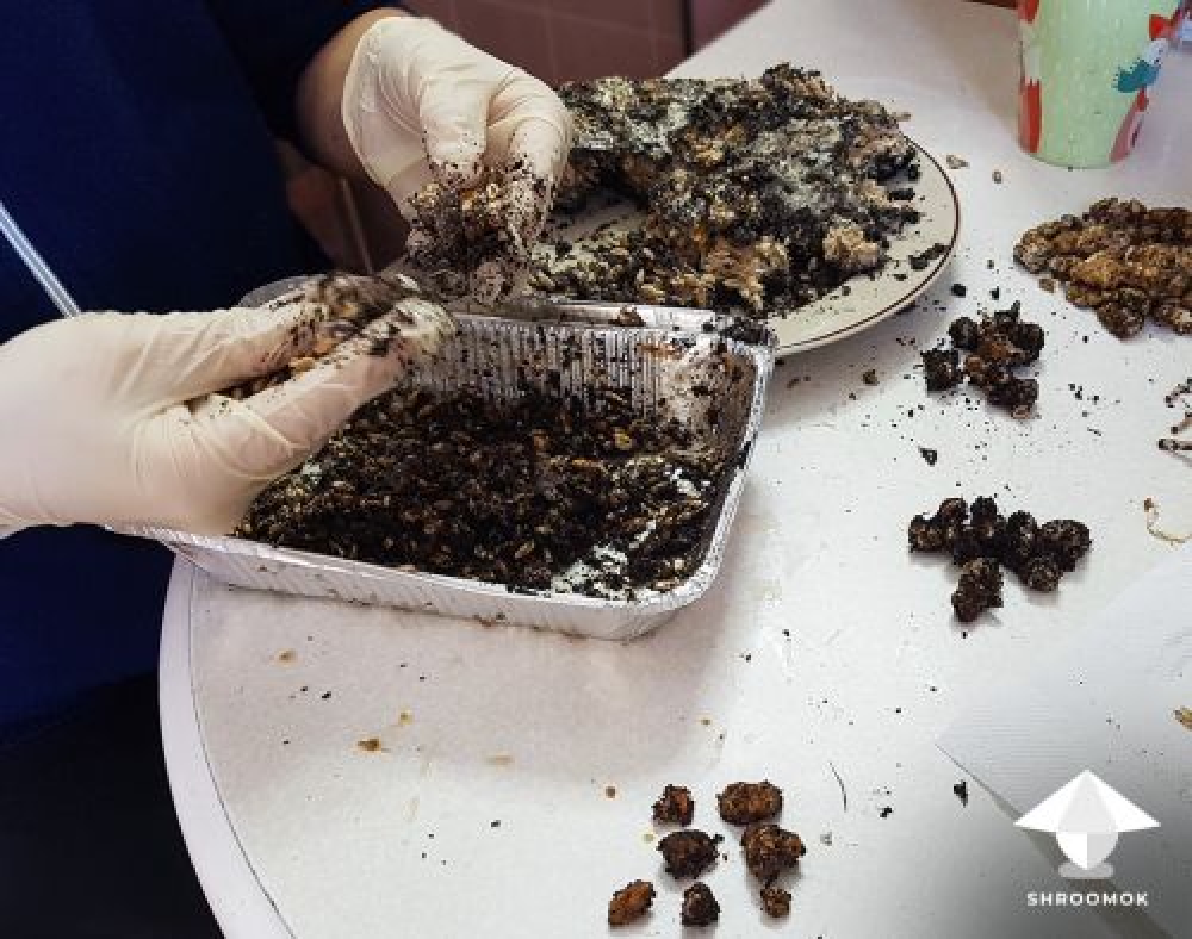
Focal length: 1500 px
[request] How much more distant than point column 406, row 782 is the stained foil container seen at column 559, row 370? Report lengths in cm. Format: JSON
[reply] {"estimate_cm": 8.7}
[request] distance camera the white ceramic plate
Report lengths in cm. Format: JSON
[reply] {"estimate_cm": 58.9}
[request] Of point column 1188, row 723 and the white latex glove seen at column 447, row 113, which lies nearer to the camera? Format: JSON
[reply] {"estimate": "point column 1188, row 723"}
